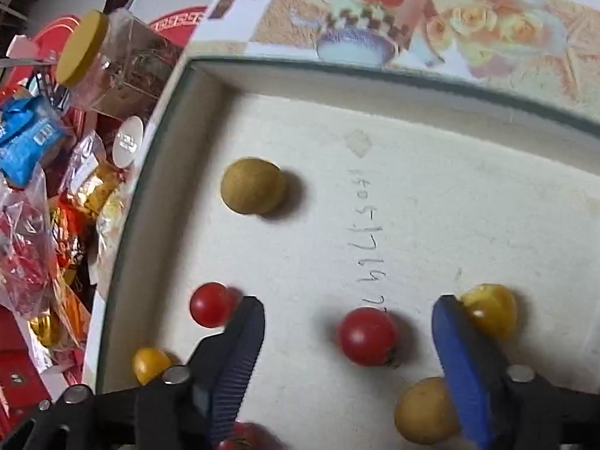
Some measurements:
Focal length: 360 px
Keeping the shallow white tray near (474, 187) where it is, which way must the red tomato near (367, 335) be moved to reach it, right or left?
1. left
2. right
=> 2.
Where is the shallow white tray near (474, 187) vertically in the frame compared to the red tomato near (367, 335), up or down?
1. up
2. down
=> 1.
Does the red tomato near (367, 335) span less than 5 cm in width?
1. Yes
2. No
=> 1.
